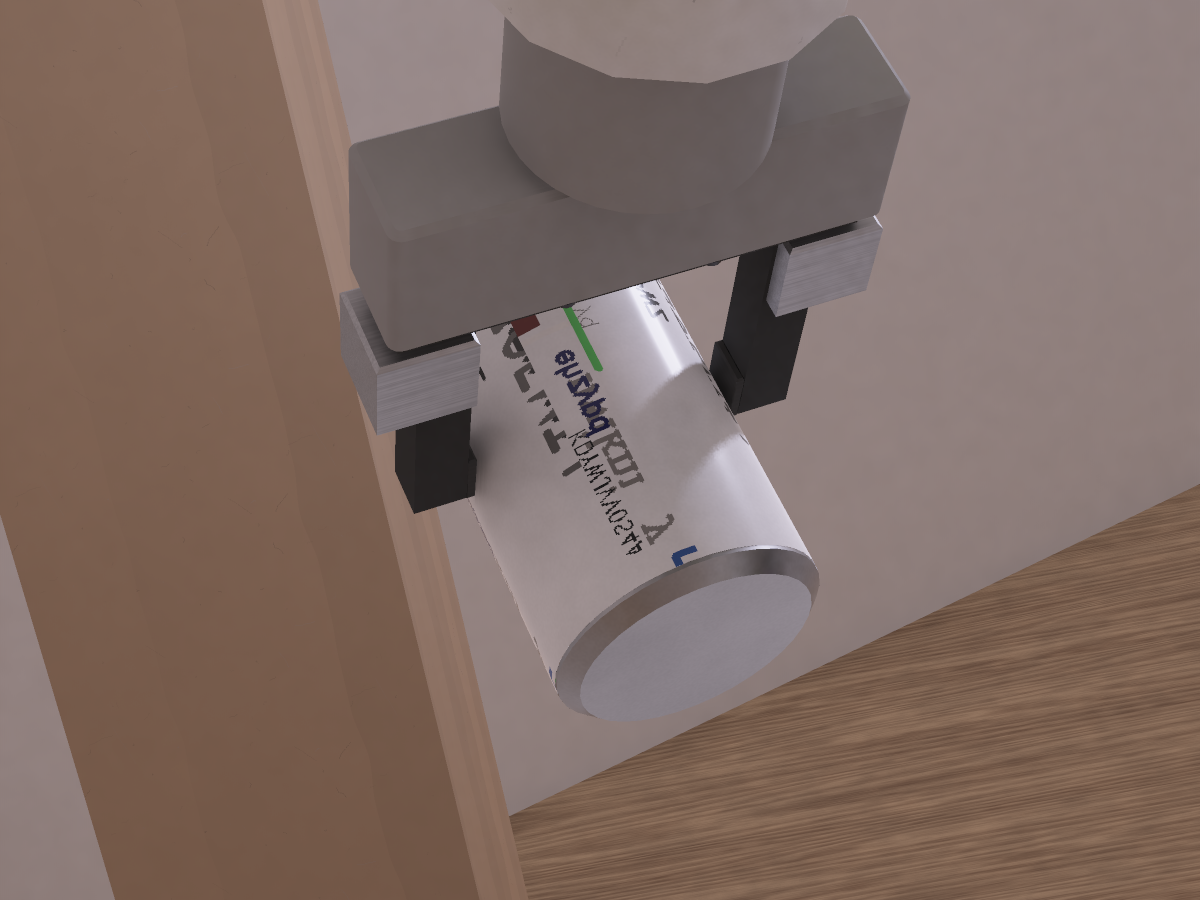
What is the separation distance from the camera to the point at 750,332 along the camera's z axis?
0.541 metres

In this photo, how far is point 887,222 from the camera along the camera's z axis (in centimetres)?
318.5

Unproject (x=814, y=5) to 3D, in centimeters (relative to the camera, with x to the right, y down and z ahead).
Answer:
(3.7, -7.8, 40.6)

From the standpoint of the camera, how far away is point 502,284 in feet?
1.543

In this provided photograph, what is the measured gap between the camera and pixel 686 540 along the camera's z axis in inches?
20.02

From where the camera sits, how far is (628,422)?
1.723ft

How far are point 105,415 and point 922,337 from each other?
83.23 inches

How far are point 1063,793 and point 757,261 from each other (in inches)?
92.83

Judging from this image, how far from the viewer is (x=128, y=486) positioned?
1285mm

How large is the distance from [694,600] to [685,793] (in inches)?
98.26

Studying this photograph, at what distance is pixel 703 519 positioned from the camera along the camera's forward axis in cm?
51.2

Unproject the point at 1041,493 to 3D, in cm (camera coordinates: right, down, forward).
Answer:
(65.1, 6.4, 342.9)

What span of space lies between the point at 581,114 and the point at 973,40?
2877 mm

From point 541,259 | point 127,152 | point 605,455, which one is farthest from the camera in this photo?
point 127,152

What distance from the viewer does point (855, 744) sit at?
118.38 inches

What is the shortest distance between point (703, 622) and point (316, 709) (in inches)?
32.89

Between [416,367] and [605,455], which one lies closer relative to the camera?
[416,367]

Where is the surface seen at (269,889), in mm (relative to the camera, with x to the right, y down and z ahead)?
(-194, 258, 1365)

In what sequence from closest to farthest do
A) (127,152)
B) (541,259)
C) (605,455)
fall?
(541,259)
(605,455)
(127,152)

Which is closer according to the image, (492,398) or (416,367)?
(416,367)

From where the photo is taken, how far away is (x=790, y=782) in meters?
2.943

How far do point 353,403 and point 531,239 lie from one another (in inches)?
32.18
